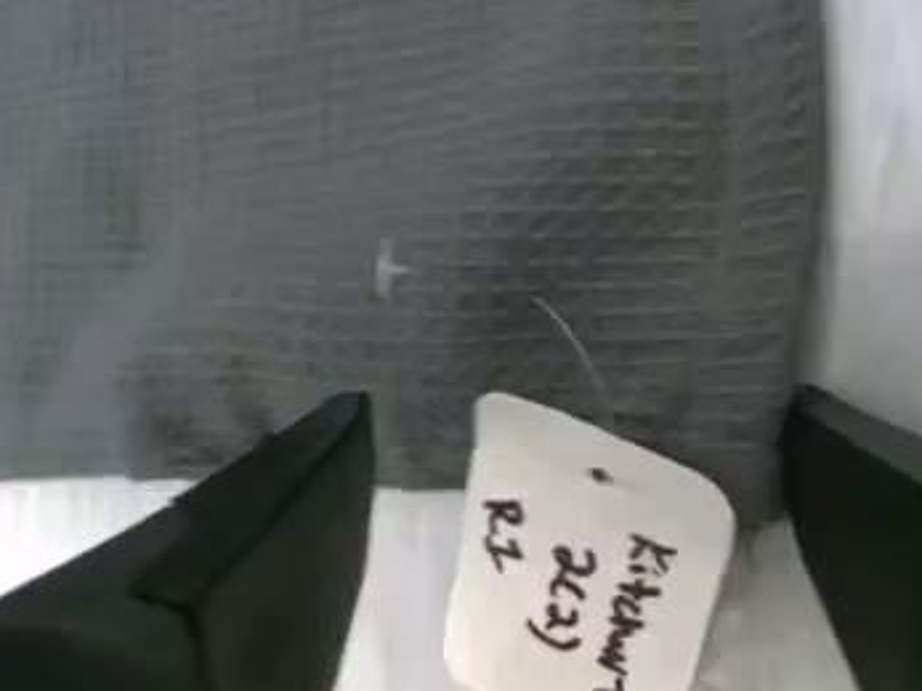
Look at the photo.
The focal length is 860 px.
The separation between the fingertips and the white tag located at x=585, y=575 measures 2.0 centimetres.
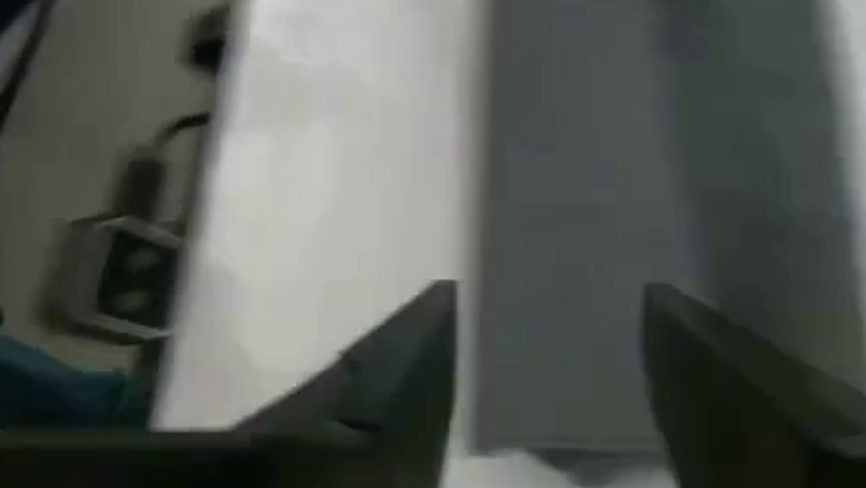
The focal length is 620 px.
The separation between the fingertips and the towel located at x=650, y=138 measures 12.7 centimetres.
